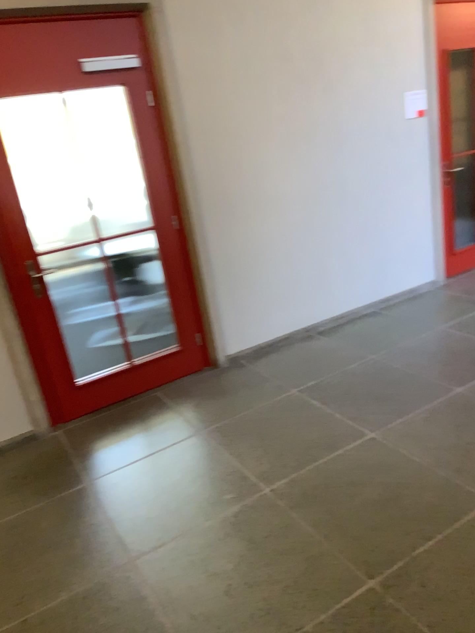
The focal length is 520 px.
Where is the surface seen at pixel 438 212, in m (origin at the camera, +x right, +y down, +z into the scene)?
(1.77, -0.85, 4.60)

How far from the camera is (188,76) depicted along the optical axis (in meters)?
3.37

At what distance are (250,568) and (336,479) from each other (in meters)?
0.63

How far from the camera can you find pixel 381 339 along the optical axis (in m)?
3.89

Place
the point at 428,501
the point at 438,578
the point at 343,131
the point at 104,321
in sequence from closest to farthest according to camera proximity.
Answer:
the point at 438,578 < the point at 428,501 < the point at 104,321 < the point at 343,131

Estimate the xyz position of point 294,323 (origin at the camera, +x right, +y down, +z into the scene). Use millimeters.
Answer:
(467, 115, 4207)

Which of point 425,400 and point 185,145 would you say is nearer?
point 425,400

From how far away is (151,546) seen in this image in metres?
2.23

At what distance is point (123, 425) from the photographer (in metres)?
3.27

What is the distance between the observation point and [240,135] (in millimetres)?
3625

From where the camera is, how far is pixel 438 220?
4.61 metres

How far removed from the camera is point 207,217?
3.63m

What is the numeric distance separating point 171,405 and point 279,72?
2424mm

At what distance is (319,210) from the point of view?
13.5ft

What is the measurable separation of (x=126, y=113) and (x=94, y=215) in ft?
2.14

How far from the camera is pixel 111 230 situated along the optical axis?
10.9ft

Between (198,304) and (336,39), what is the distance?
2.15 meters

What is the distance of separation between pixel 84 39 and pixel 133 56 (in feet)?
0.96

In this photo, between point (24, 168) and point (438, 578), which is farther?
point (24, 168)

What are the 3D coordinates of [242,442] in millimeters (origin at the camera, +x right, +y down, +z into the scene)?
(34, 734, 2887)

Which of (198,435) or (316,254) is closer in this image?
(198,435)

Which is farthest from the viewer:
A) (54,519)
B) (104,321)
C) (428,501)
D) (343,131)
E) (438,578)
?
(343,131)

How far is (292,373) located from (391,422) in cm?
91
